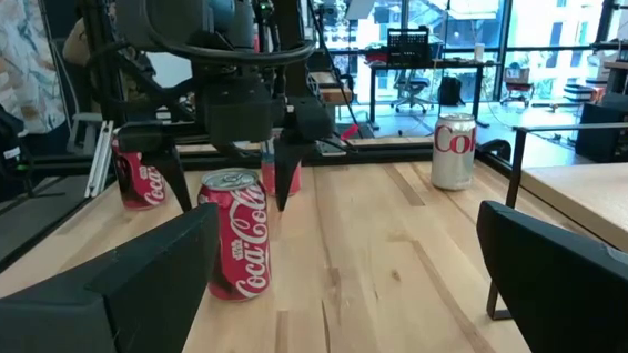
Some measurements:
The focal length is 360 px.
The left-right offset of the red Coca-Cola can located at (232, 189) with respect to the end effector is 9.7 centimetres left.
From the viewpoint of this photo, the red Coca-Cola can located at (232, 189) is 33.4 centimetres away.
